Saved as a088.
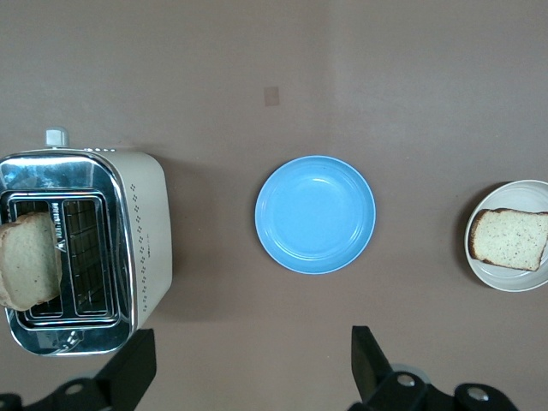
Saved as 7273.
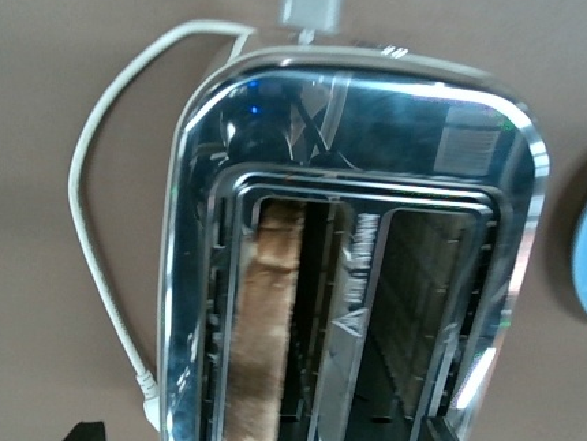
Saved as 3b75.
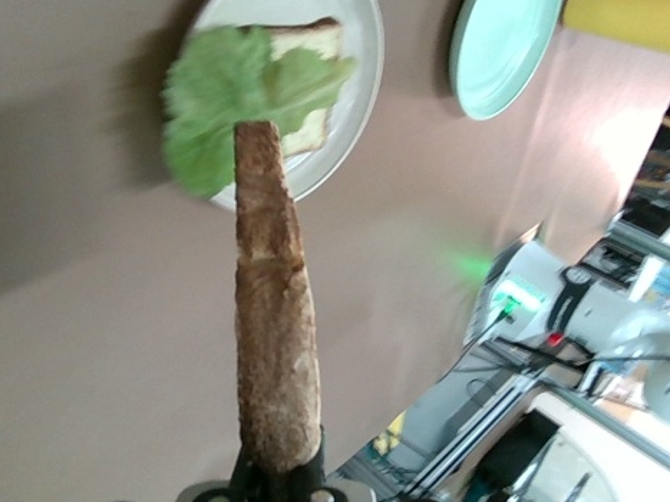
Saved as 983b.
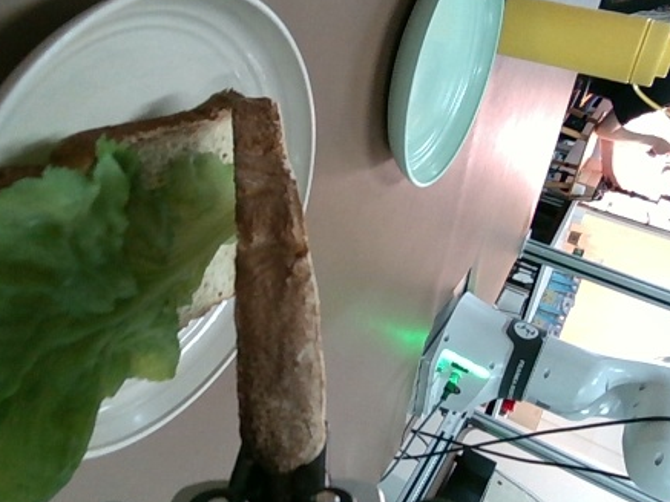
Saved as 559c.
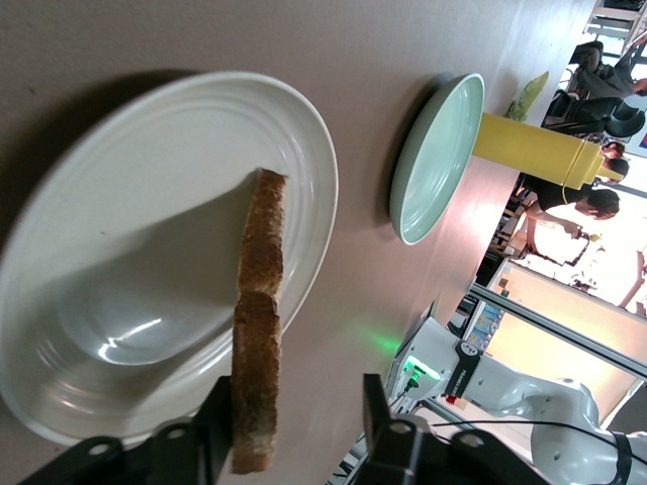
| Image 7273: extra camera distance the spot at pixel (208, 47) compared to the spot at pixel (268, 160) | 6.1in. |
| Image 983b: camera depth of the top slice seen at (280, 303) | 5.1in. |
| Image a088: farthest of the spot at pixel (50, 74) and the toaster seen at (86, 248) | The spot at pixel (50, 74). |
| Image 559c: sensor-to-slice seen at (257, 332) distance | 6.1in. |
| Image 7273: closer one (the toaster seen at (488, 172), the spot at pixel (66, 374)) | The toaster seen at (488, 172). |
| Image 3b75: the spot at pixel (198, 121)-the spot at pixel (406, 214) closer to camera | The spot at pixel (198, 121). |
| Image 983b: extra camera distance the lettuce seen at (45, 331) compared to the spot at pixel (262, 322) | 1.9in. |
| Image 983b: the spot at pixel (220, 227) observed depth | 9.5in. |
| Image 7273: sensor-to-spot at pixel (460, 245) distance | 8.8in. |
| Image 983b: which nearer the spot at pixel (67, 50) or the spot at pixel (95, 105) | The spot at pixel (67, 50). |
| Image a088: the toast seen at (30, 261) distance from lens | 14.4in. |
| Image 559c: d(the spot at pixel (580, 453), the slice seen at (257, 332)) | 30.3in. |
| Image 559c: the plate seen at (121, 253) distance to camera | 6.7in. |
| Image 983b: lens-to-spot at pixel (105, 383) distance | 8.0in. |
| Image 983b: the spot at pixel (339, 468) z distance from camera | 28.2in. |
